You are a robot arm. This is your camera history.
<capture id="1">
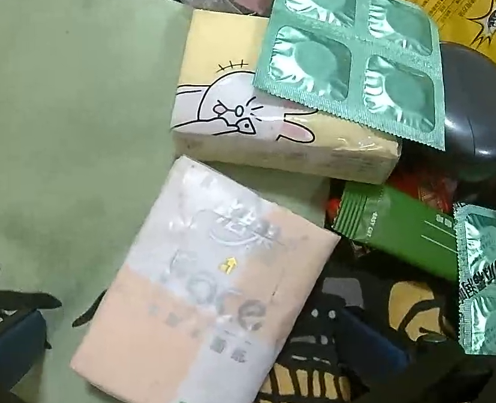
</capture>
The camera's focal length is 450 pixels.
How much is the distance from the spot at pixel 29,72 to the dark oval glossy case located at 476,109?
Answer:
roughly 6.7 in
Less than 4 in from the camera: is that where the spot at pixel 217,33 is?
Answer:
no
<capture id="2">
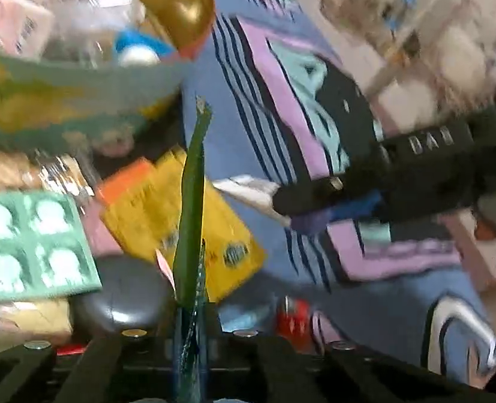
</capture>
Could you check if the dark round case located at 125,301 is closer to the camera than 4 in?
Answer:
no
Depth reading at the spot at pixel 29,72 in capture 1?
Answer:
I'd estimate 6.2 in.
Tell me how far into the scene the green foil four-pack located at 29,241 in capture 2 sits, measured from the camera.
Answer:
Approximately 8.6 in.
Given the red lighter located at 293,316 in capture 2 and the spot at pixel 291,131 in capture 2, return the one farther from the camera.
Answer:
It's the spot at pixel 291,131 in capture 2.
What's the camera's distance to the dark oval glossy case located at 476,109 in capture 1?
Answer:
It's about 5.6 in away.
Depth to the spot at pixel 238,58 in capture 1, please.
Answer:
The spot at pixel 238,58 in capture 1 sits about 5.7 in away.
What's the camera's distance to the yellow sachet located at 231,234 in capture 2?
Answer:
Close to 10.7 in.
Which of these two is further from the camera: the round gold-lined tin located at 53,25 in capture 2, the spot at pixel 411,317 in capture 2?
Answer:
The spot at pixel 411,317 in capture 2 is farther.
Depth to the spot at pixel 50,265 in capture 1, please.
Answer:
It's about 5.5 in away.
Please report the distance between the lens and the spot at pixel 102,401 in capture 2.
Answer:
It's roughly 2.8 in from the lens.
